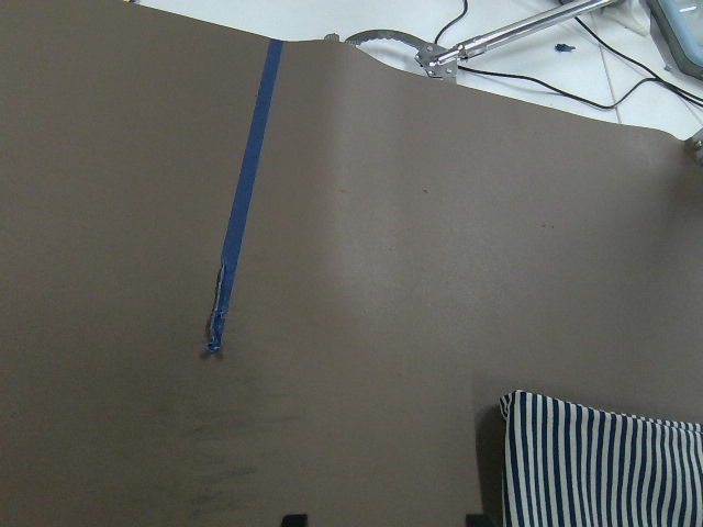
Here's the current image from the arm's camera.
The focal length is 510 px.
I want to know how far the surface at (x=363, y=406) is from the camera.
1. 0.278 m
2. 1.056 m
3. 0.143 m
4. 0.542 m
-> 1. 0.278 m
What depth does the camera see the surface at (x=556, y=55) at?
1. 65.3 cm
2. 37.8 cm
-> 1. 65.3 cm
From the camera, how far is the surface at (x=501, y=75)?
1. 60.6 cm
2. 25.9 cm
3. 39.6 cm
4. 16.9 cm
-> 1. 60.6 cm
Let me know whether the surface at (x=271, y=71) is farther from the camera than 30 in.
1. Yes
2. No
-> 2. No
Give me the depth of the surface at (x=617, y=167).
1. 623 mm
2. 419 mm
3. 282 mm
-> 2. 419 mm
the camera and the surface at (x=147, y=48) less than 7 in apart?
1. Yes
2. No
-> 2. No
